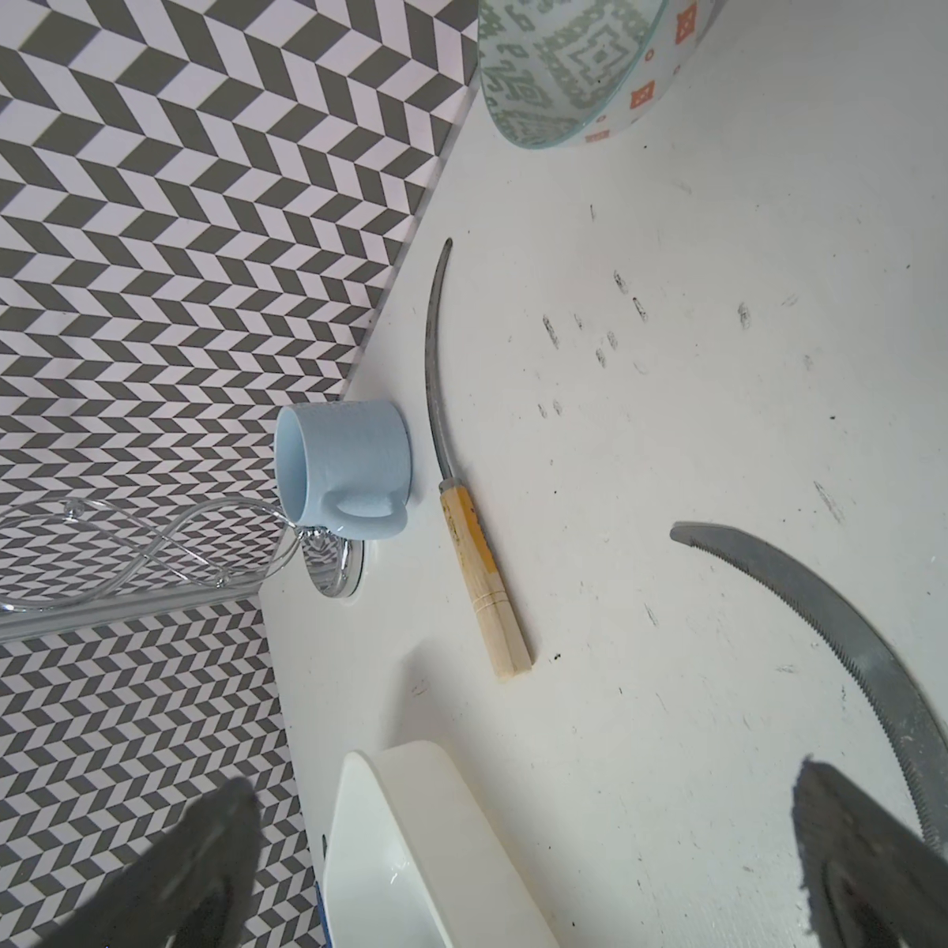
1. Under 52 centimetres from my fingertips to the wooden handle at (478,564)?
yep
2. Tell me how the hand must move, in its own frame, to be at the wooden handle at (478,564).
0.4 centimetres left, then 10.2 centimetres down, then 21.9 centimetres forward
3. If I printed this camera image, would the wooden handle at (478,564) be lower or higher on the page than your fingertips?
higher
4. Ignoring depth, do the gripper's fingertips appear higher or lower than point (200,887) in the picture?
higher
